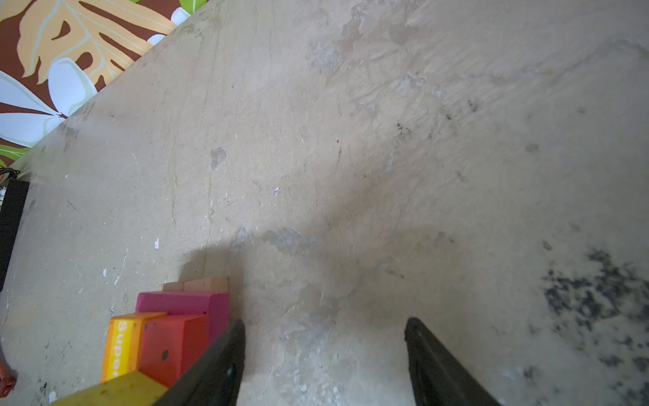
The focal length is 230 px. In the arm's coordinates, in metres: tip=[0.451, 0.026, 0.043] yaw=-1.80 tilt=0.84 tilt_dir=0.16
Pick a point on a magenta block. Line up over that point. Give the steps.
Magenta block: at (196, 305)
Going straight down, the gripper lands at: (343, 319)
Gap right in the picture ≈ -0.072 m
Gap up in the picture ≈ 0.007 m
Picture right, in the arm's axes = (cos(yaw), sin(yaw)) = (cos(-1.80), sin(-1.80)) = (-0.227, -0.974)
Picture up, in the arm's axes = (-sin(yaw), cos(yaw)) = (0.974, -0.227)
Move = gap right × picture right + gap up × picture up = -0.072 × (-0.227, -0.974) + 0.007 × (0.974, -0.227) = (0.023, 0.069) m
Goal = tip + move = (0.451, 0.026) + (0.023, 0.069) = (0.474, 0.095) m
Length of the move = √(0.023² + 0.069²) = 0.073 m
Lined up before the move (within 0.02 m)? 0.073 ≥ 0.02, so no
